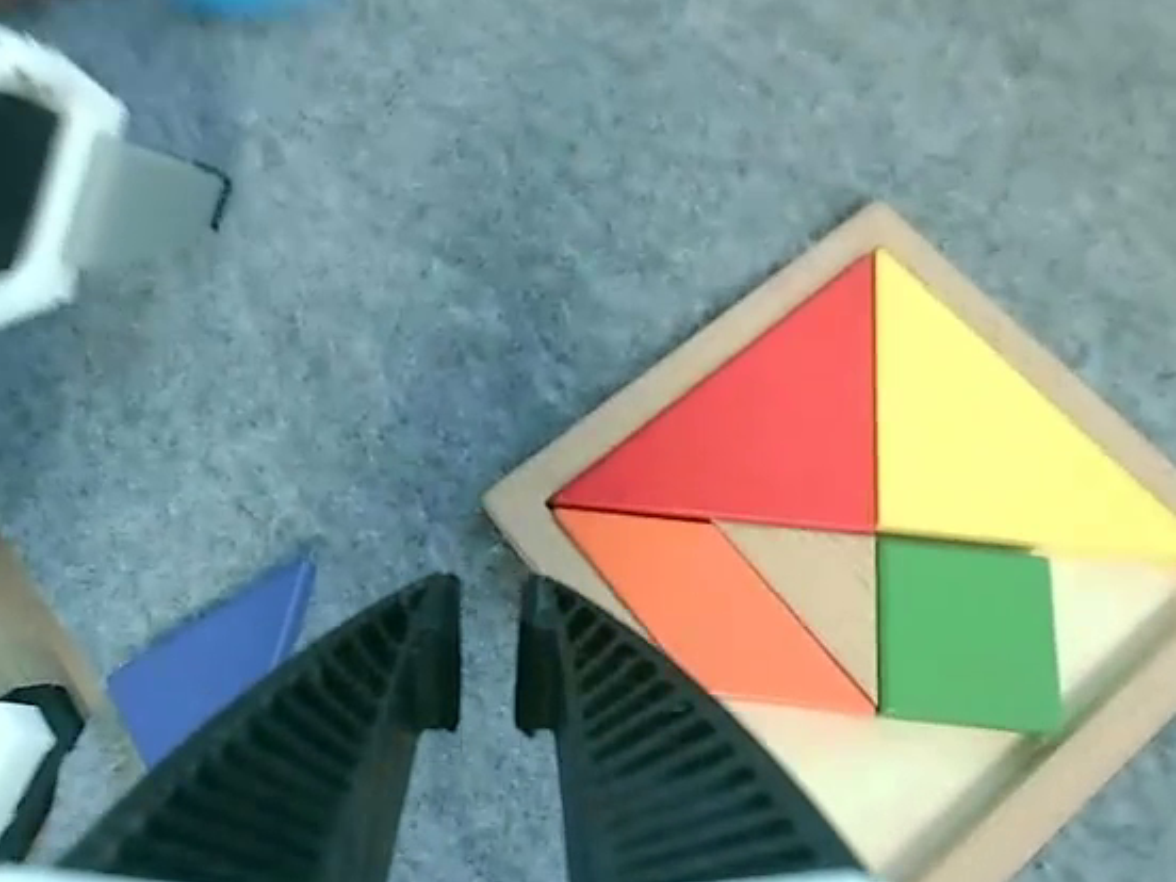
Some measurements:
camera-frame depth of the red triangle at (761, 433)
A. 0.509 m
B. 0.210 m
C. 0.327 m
B. 0.210 m
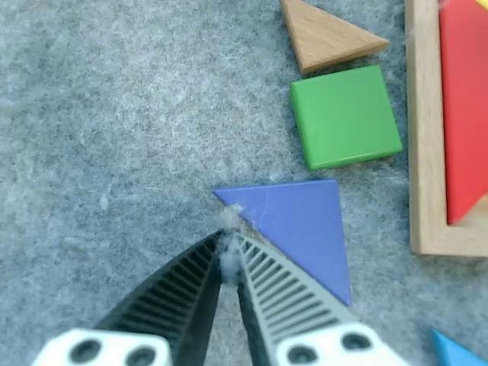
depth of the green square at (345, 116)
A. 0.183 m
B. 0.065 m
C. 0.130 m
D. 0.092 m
C. 0.130 m
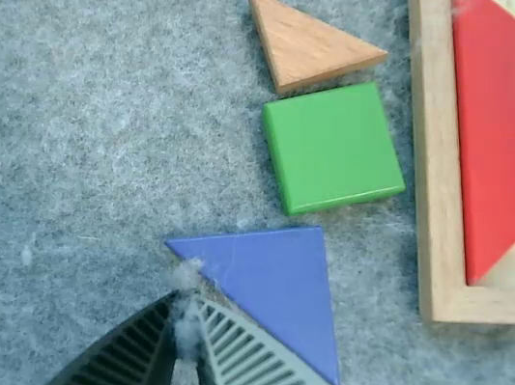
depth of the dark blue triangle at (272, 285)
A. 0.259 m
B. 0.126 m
B. 0.126 m
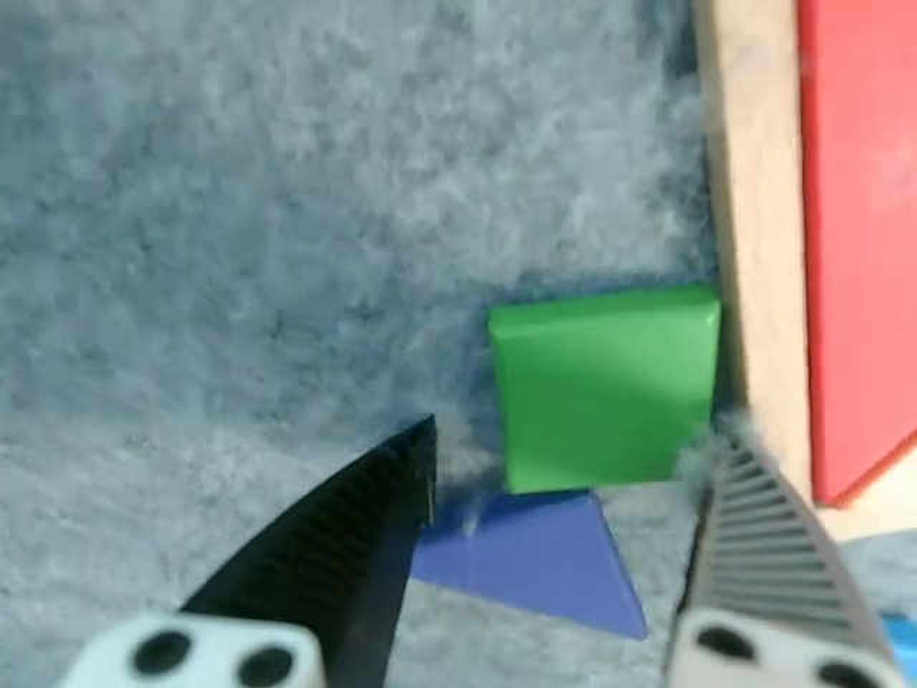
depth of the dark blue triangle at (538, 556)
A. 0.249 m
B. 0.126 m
B. 0.126 m
